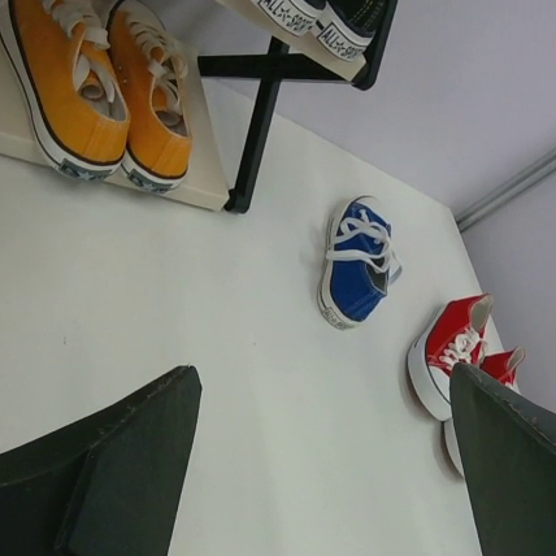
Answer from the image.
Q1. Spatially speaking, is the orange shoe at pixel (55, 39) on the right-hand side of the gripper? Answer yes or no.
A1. no

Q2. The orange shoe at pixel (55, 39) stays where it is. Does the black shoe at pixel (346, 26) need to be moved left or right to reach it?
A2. left

